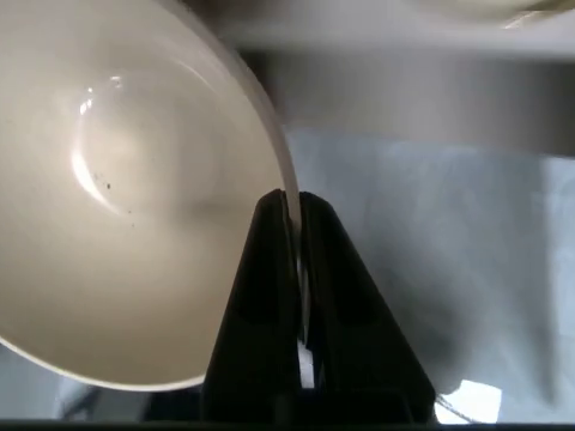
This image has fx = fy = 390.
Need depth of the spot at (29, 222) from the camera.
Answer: 17.7 cm
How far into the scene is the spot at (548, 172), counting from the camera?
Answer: 56.1 cm
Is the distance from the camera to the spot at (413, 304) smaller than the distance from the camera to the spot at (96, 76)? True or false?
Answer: False
